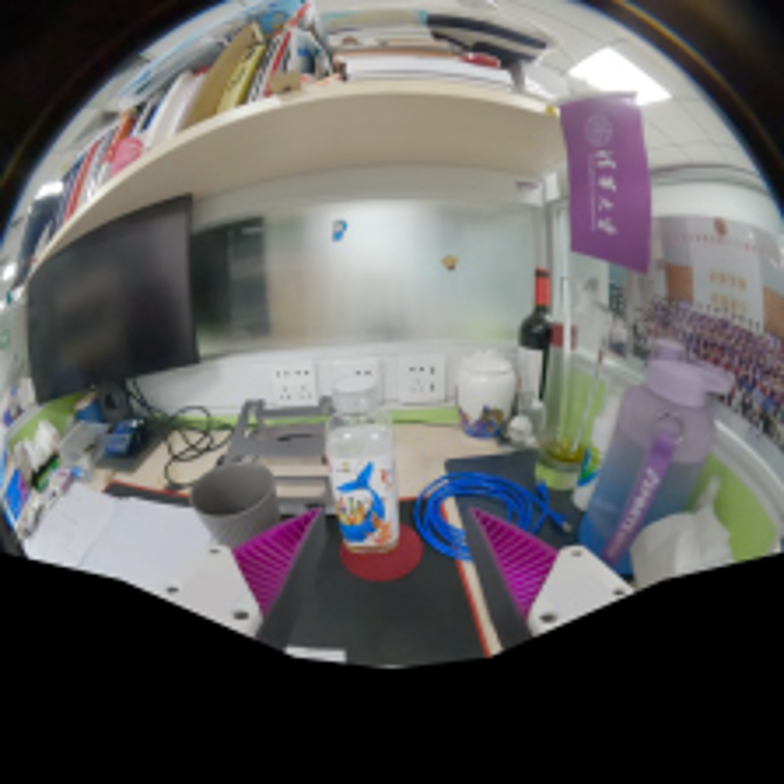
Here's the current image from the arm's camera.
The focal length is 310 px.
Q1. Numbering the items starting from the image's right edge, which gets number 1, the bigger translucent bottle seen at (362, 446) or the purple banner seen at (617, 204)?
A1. The purple banner.

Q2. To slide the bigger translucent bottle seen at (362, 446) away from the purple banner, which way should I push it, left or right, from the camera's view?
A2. Left.

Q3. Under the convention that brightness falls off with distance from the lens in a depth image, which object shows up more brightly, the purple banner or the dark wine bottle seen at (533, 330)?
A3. The purple banner.

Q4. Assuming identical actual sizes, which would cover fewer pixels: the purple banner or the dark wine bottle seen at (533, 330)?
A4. The dark wine bottle.

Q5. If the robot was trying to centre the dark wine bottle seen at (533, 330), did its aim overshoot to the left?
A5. Yes.

